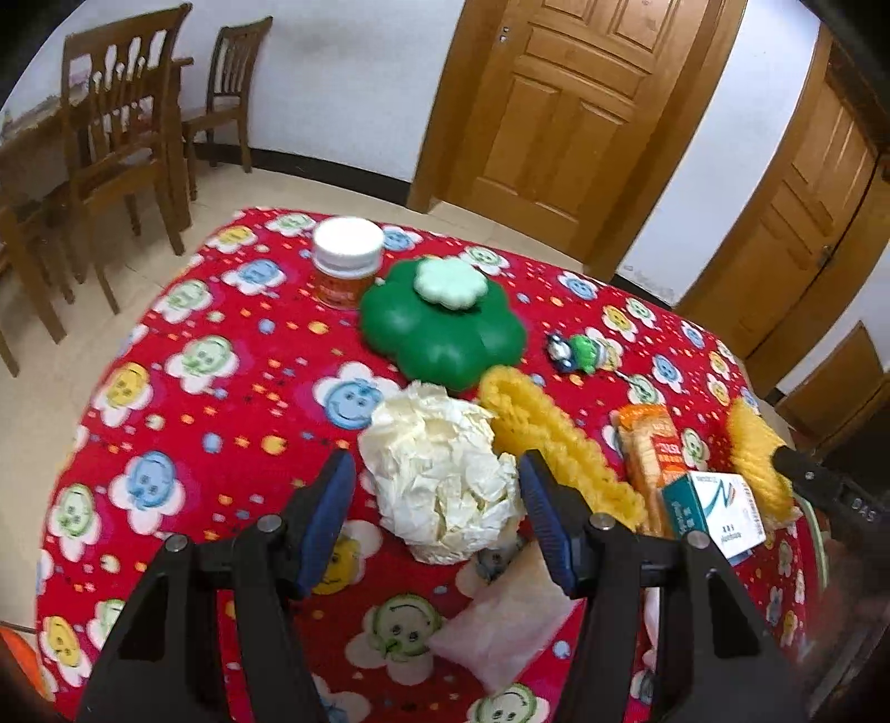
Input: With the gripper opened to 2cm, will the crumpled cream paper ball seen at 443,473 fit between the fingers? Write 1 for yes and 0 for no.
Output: 0
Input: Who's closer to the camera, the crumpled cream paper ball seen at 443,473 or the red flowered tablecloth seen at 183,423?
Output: the crumpled cream paper ball
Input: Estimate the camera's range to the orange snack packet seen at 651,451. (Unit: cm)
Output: about 15.9cm
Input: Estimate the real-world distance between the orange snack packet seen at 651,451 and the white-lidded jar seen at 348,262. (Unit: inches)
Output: about 7.7in
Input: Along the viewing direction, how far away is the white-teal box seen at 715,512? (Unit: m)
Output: about 0.112m
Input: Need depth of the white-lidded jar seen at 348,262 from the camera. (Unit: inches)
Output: about 6.7in
